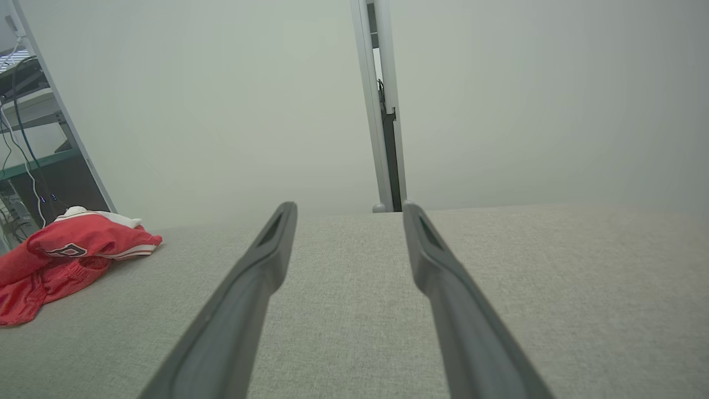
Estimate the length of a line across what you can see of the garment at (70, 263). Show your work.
Real size ≈ 10.8 cm
Edge pixels: (49, 224), (84, 288)
Apparent size = √((84 − 49)² + (288 − 224)²) = 73 px
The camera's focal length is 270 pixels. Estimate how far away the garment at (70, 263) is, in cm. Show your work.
Distance from the camera = focal length × real size / apparent size = 270 × 10.8 / 73 = 39.9 cm
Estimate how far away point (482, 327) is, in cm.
6.1
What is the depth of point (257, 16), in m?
0.64
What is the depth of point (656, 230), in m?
0.31
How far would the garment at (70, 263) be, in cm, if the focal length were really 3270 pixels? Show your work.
Distance from the camera = focal length × real size / apparent size = 3270 × 10.8 / 73 = 483.8 cm
